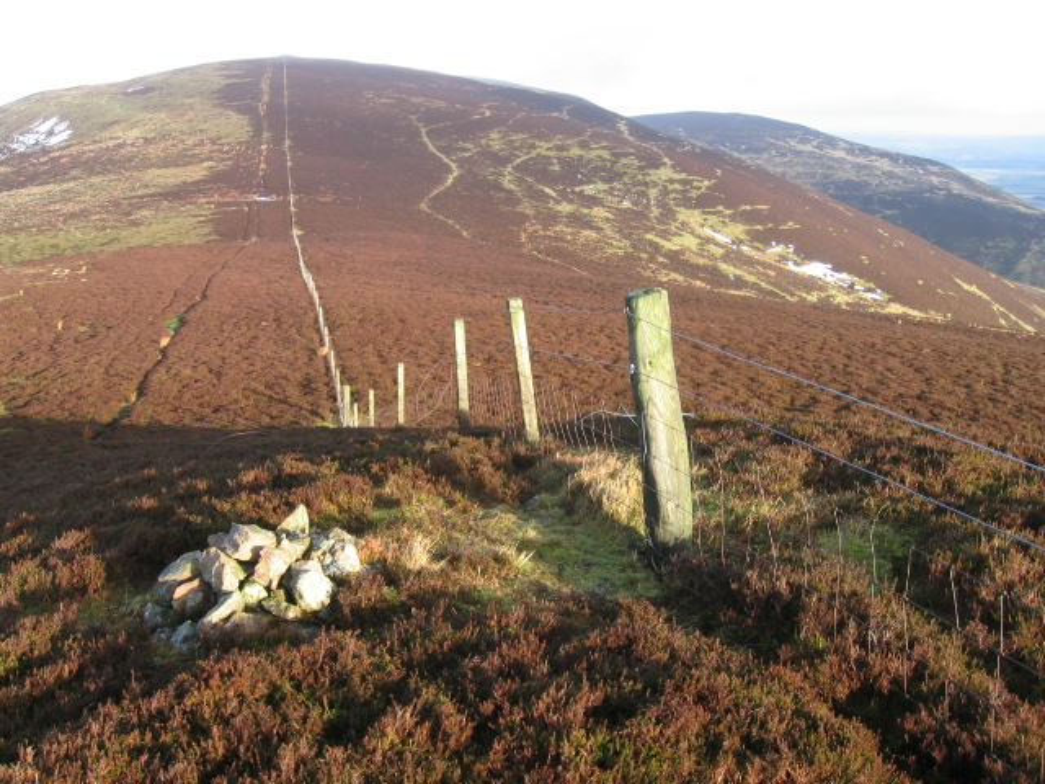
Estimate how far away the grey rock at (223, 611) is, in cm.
405.9
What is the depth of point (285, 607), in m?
4.219
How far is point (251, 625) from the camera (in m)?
4.000
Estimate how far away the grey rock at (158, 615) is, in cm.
425.0
